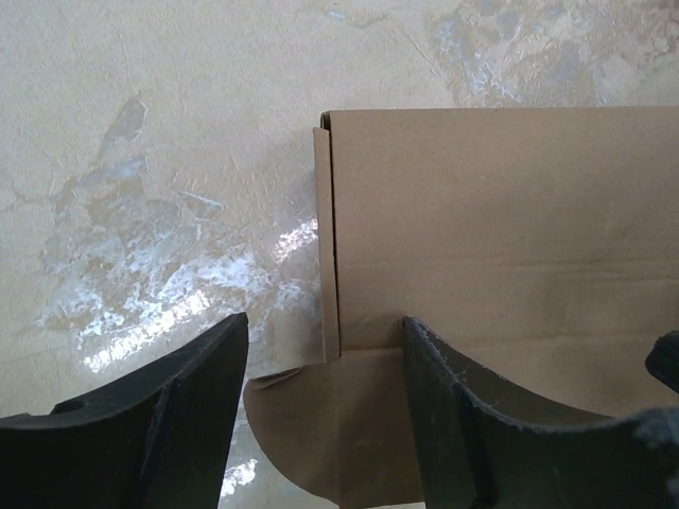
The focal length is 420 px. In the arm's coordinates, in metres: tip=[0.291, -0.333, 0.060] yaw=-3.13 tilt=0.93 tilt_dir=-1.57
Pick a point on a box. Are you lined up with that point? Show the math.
Box: at (515, 228)
Going straight down, the gripper lands at: (323, 326)
Error right in the image ≈ 0.071 m
Error up in the image ≈ 0.036 m
Image right, in the arm's axes = (cos(yaw), sin(yaw)) = (cos(-3.13), sin(-3.13)) = (-1.000, -0.012)
Image up, in the arm's axes = (-sin(yaw), cos(yaw)) = (0.012, -1.000)
Move = error right × image right + error up × image up = 0.071 × (-1.000, -0.012) + 0.036 × (0.012, -1.000) = (-0.071, -0.037) m
Target = tip + move = (0.291, -0.333) + (-0.071, -0.037) = (0.220, -0.370) m
Distance to move = √((-0.071)² + (-0.037)²) = 0.080 m
Lined up (within 0.02 m)? 0.080 ≥ 0.02, so no
